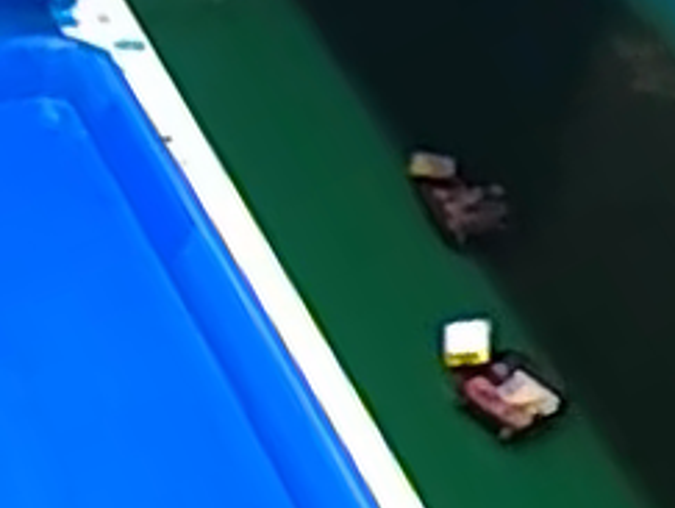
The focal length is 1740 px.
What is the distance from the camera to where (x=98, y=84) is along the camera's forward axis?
2.517 feet

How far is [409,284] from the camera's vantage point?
77.6 cm

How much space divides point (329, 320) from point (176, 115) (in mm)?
125

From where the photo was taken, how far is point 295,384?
26.14 inches

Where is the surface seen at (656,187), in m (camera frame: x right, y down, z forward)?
(0.301, -0.063, 1.668)

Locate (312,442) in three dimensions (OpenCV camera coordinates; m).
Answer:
(-0.009, 0.070, 0.642)

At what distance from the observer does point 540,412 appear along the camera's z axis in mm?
714

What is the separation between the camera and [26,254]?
0.719 meters

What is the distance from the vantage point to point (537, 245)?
69.51 inches

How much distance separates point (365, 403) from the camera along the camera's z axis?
733mm

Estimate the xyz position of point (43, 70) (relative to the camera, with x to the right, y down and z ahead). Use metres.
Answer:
(-0.133, -0.083, 0.777)

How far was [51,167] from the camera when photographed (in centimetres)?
76.1

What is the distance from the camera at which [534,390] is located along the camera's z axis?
0.722m
